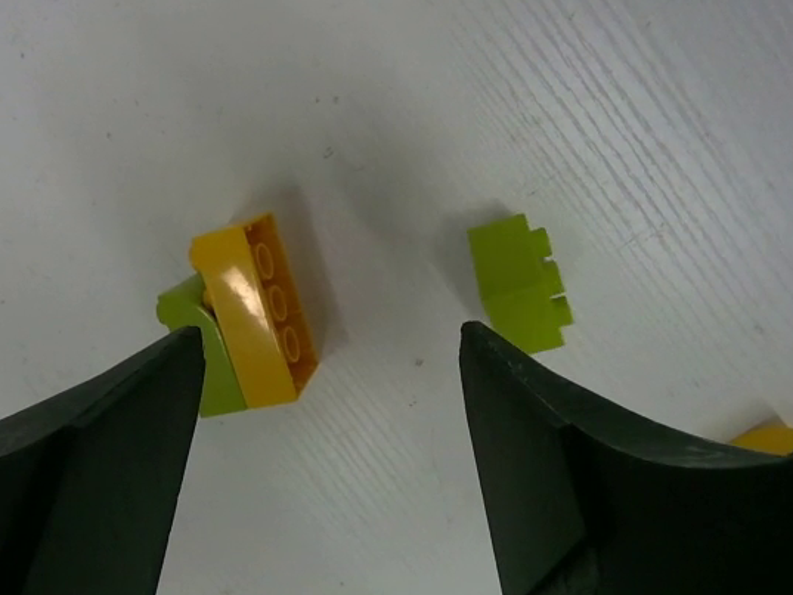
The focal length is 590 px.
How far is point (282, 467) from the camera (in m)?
0.245
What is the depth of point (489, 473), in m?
0.119
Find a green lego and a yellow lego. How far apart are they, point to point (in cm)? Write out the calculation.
Green lego: pixel (517, 275), depth ≈ 19.0 cm
Yellow lego: pixel (241, 263), depth ≈ 19.3 cm
Offset in the image plane ≈ 9.0 cm
Depth offset = 19.3 - 19.0 = 0.3 cm
Distance = √(offset in the image plane² + depth offset²) = √(9.0² + 0.3²) = 9.0 cm
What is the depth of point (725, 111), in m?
0.183
